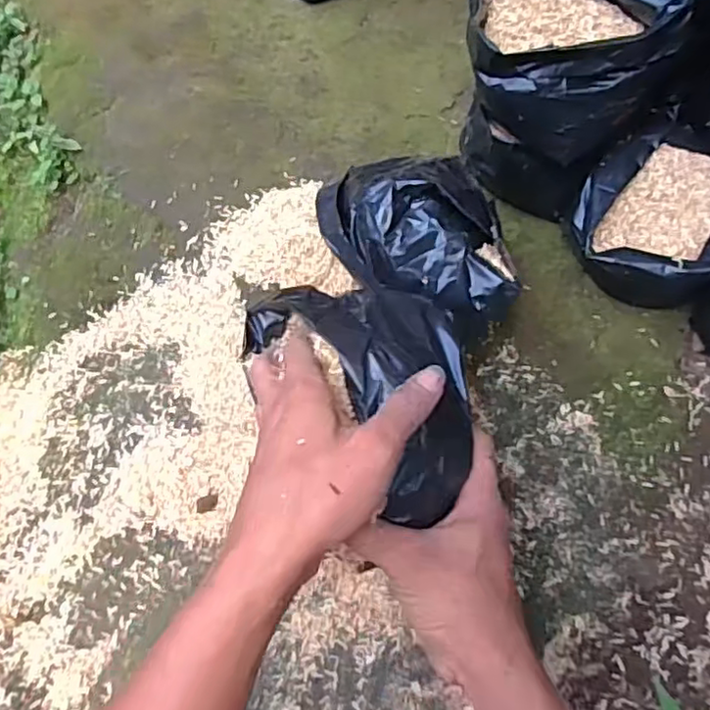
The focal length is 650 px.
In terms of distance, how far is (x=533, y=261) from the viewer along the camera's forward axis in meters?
0.607

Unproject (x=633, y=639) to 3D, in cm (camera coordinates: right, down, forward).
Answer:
(19.3, 19.5, 48.0)

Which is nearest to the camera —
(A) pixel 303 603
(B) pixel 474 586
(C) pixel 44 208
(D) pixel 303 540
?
(D) pixel 303 540

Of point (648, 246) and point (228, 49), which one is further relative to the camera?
point (228, 49)

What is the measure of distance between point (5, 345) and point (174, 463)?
0.226 metres

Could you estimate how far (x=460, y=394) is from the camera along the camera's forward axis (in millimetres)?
412

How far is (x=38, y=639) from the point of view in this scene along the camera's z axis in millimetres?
523

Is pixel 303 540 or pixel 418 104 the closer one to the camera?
pixel 303 540

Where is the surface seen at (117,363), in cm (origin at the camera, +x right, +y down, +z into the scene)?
(-22.0, 0.5, 59.4)

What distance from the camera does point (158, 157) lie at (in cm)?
63.0

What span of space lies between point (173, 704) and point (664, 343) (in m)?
0.479

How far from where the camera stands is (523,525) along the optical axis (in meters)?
0.498

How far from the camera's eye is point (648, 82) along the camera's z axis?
0.520 m

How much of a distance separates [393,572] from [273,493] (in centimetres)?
9.5

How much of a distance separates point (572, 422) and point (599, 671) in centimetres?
17.5

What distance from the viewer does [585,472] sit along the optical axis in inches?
20.54

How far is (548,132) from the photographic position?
1.753 ft

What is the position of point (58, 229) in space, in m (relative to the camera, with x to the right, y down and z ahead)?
(-0.309, -0.133, 0.655)

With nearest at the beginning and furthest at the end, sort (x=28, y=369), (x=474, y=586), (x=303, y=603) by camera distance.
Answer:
1. (x=474, y=586)
2. (x=303, y=603)
3. (x=28, y=369)

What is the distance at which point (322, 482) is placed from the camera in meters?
0.316

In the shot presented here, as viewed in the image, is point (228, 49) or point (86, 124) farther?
point (228, 49)

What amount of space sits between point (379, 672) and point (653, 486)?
250 mm

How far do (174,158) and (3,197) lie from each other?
0.659 ft
